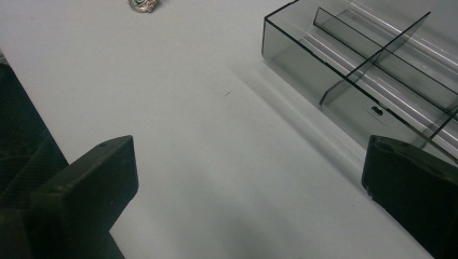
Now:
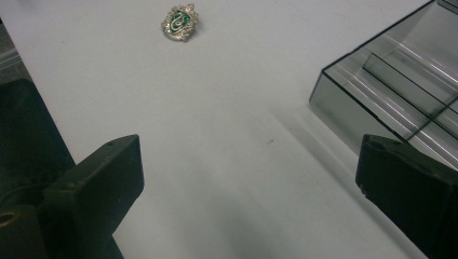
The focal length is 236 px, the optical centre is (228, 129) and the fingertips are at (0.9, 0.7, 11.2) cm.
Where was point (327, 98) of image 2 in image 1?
[284, 53]
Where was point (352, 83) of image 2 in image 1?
[308, 41]
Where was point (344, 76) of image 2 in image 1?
[296, 31]
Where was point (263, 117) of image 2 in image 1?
[221, 72]
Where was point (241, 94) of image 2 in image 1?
[202, 55]
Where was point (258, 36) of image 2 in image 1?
[220, 3]
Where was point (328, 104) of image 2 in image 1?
[284, 58]
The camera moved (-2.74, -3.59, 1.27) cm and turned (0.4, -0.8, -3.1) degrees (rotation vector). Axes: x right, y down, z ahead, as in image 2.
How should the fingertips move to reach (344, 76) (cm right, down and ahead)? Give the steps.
Match in image 1: (296, 31)
Lens distortion: small
Without the rotation = (296, 31) rotated by (-0.4, 0.8, 3.1) degrees = (305, 36)
Disparity in y = 36 - 76 = -40 px
Pixels from centre = 36 - 129 = -93 px
Depth = (focal length · move down - pixels from centre · move ahead) / disparity = (236 · (-3.59) - (-93) · 1.27) / (-40) = (-847.24 - (-118.11)) / (-40) = -729.13 / (-40) = 18.2 cm
Right of the camera = (x - centre x) · depth / focal length = (344 - 228) · 18.2 / 236 = 8.9 cm
Down from the camera = (y - centre y) · depth / focal length = (76 - 129) · 18.2 / 236 = -4.1 cm
From the fingertips = (right, down, depth) - fingertips = (8.9, -4.1, 18.2) - (0.9, 0.7, 11.2) = (8.0, -4.8, 7.0) cm
Between the fingers? no
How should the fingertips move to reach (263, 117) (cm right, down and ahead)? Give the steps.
Match in image 1: (221, 72)
Lens distortion: small
Without the rotation = (221, 72) rotated by (-0.4, 0.8, 3.1) degrees = (227, 74)
Disparity in y = 74 - 117 = -43 px
Pixels from centre = 74 - 129 = -55 px
Depth = (focal length · move down - pixels from centre · move ahead) / disparity = (236 · (-3.59) - (-55) · 1.27) / (-43) = (-847.24 - (-69.85)) / (-43) = -777.39 / (-43) = 18.1 cm
Right of the camera = (x - centre x) · depth / focal length = (263 - 228) · 18.1 / 236 = 2.7 cm
Down from the camera = (y - centre y) · depth / focal length = (117 - 129) · 18.1 / 236 = -0.9 cm
From the fingertips = (right, down, depth) - fingertips = (2.7, -0.9, 18.1) - (0.9, 0.7, 11.2) = (1.8, -1.6, 6.9) cm
Between the fingers? no
